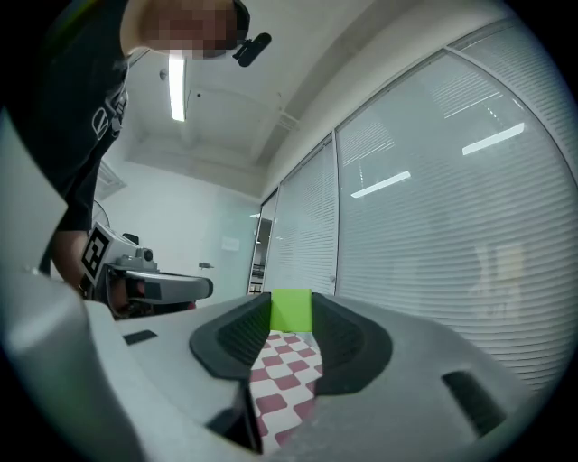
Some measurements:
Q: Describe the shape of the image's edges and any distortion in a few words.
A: Dark rounded corners with fisheye distortion
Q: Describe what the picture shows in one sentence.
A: A wide-angle view from a gripper shows its dark fingers holding a bright green block above a red and white checkered surface, with a person on the left and glass panels with blinds on the right.
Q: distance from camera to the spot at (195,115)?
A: Depth: 1.93 m.
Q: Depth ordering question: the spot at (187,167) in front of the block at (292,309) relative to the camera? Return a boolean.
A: false
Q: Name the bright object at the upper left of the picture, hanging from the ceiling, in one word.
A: Light
